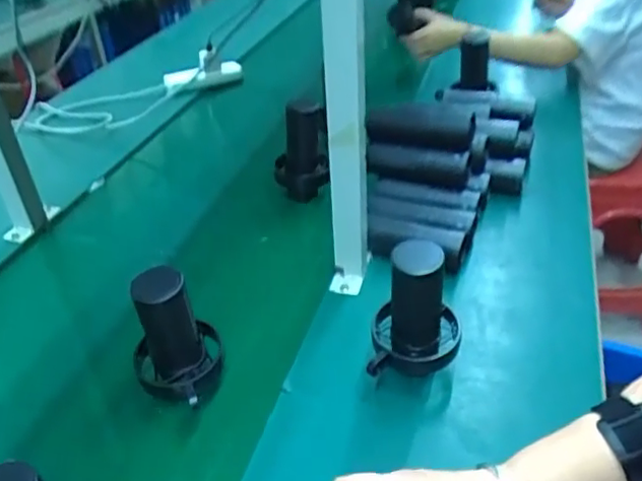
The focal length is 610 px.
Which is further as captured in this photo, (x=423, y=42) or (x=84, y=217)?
(x=423, y=42)

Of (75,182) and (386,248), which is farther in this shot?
(75,182)

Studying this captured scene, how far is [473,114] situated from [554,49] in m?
0.539

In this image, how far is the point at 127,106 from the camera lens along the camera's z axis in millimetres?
1406

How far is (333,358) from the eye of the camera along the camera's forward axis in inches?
29.30

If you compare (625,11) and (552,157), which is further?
(625,11)

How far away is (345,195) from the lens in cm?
91.7

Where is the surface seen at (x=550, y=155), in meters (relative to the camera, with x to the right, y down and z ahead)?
(0.434, -0.161, 1.147)

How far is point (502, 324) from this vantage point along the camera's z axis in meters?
0.777

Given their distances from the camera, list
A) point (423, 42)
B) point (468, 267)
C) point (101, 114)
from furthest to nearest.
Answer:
1. point (423, 42)
2. point (101, 114)
3. point (468, 267)

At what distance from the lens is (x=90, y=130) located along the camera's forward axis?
4.534 ft

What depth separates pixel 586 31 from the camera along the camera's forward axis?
1463mm

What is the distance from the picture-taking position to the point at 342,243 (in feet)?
3.349

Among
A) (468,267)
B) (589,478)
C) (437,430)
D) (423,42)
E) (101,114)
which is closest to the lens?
(589,478)

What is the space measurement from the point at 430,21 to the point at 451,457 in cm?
119.8

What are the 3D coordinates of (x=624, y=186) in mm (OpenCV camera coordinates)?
(819, -147, 1634)

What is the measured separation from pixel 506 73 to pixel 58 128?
1.014m

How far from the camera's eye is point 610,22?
148.7 centimetres

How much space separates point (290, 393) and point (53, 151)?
1015 millimetres

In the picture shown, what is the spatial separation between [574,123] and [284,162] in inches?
29.74

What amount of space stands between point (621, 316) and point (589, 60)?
30.03 inches

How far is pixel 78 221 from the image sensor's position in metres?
1.086

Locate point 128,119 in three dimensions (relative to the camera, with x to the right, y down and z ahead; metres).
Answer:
(-0.444, -0.280, 1.394)
